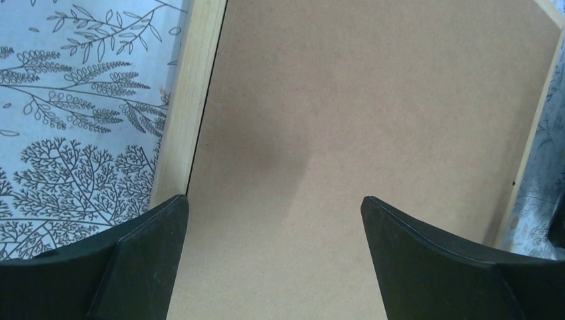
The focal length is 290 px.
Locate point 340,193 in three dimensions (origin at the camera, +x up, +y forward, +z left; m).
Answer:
(-0.024, 0.224, -0.044)

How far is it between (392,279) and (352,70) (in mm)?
148

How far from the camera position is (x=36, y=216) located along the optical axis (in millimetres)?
135

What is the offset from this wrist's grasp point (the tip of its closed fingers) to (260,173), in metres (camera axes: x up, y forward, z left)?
(0.012, 0.038, 0.013)

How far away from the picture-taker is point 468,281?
6.6 centimetres

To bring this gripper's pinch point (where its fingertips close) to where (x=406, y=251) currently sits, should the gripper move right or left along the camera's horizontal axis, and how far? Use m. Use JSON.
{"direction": "right", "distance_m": 0.044}

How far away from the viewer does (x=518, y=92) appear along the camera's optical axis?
0.320 meters

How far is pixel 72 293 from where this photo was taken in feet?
0.201

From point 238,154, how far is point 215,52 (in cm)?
6.0

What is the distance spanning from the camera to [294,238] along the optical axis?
0.695ft

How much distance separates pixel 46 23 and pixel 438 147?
29.2cm

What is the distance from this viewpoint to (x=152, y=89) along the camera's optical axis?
0.150 m

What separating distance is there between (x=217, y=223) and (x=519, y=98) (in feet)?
1.176

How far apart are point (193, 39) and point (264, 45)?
4.2 centimetres

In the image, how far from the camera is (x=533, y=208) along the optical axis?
419mm

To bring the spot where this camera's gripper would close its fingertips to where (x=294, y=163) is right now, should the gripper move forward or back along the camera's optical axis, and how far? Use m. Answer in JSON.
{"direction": "forward", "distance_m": 0.049}

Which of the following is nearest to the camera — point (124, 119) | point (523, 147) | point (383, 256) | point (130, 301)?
point (130, 301)

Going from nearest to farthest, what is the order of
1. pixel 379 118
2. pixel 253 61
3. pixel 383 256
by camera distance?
pixel 383 256
pixel 253 61
pixel 379 118

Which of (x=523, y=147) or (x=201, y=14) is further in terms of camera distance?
(x=523, y=147)

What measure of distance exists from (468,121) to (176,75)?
10.84 inches

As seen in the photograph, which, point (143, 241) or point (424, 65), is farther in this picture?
point (424, 65)

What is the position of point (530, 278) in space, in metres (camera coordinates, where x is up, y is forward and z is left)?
(-0.020, 0.050, -0.043)

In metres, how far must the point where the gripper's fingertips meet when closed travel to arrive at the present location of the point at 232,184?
0.043

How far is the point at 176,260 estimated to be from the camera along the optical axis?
0.122m

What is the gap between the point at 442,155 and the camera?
27.4 centimetres

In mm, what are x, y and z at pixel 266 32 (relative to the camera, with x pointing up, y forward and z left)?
(78, 171, 10)
